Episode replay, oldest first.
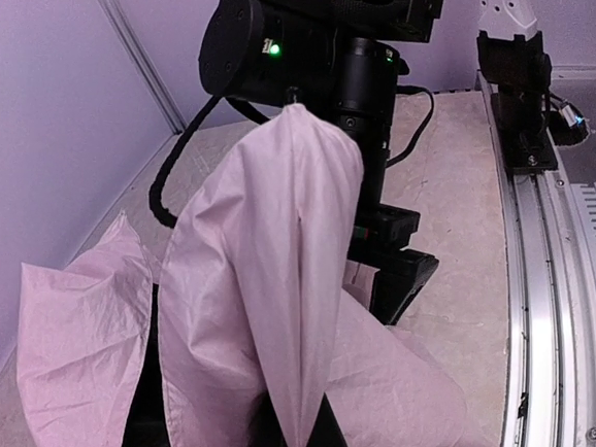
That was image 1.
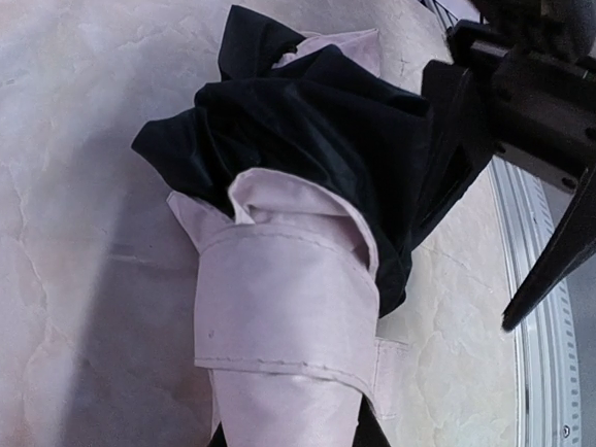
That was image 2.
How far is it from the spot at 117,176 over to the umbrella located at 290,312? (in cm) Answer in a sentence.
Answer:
Between the spot at 117,176 and the umbrella located at 290,312, the distance is 8.9 cm.
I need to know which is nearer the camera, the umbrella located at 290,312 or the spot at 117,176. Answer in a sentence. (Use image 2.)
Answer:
Between the umbrella located at 290,312 and the spot at 117,176, the one more in the foreground is the umbrella located at 290,312.
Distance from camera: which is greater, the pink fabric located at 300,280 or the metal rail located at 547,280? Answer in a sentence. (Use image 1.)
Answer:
From the camera's viewpoint, the farther of the pink fabric located at 300,280 and the metal rail located at 547,280 is the metal rail.
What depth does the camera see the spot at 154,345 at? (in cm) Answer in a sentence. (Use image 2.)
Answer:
The camera is separated from the spot at 154,345 by 10.3 cm.
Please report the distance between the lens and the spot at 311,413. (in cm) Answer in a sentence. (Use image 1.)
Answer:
The camera sees the spot at 311,413 at a depth of 7.1 cm.
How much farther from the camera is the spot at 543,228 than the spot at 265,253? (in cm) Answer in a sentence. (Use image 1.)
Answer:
Compared with the spot at 265,253, the spot at 543,228 is farther from the lens by 25.2 cm.
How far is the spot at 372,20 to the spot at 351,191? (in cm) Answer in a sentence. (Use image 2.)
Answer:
The distance of the spot at 372,20 from the spot at 351,191 is about 30.0 cm.
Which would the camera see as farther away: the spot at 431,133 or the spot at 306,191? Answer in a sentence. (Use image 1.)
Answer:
Of the spot at 431,133 and the spot at 306,191, the one with the larger depth is the spot at 431,133.
